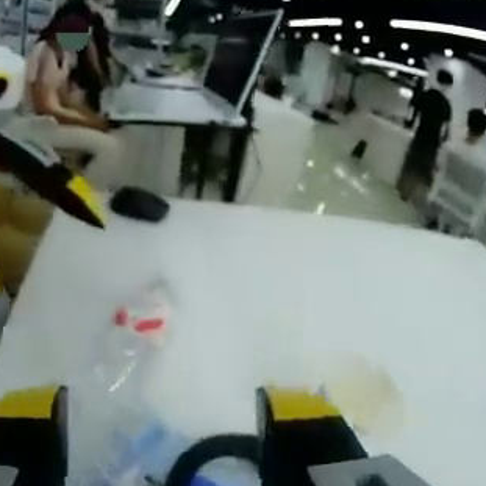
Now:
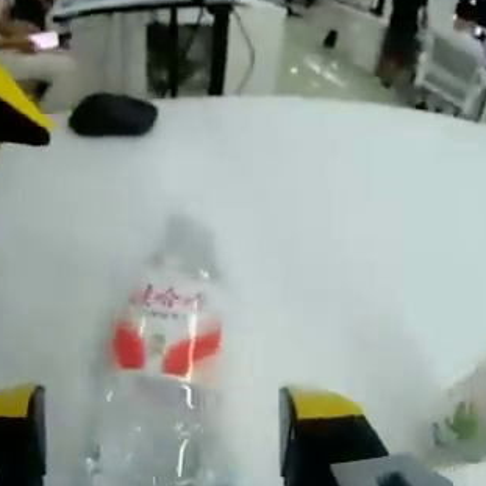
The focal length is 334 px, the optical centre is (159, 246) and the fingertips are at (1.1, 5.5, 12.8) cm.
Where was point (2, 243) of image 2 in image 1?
[45, 287]
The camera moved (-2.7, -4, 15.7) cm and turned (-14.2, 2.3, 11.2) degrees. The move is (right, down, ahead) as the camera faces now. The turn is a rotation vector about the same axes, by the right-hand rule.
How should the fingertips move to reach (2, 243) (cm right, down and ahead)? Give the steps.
In image 1: (45, 287)
Lens distortion: too large to triangulate
Depth: about 23.7 cm
Right of the camera: about -12.1 cm
Down from the camera: about -0.3 cm
Offset = (right, down, depth) - fingertips = (-12.1, -0.3, 23.7) - (1.1, 5.5, 12.8) = (-13.2, -5.8, 10.9) cm
Between the fingers? no
